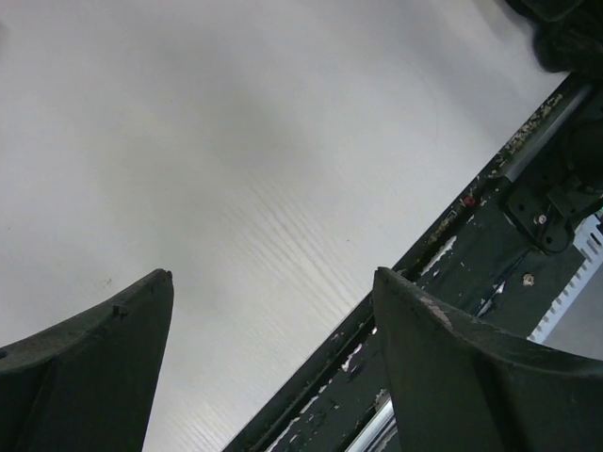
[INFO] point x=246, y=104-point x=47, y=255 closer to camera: point x=47, y=255
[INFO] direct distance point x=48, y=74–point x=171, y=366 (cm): 22.2
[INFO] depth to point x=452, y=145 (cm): 36.4
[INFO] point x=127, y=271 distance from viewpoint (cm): 27.7
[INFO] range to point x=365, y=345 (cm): 32.3
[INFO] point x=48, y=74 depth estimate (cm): 27.2
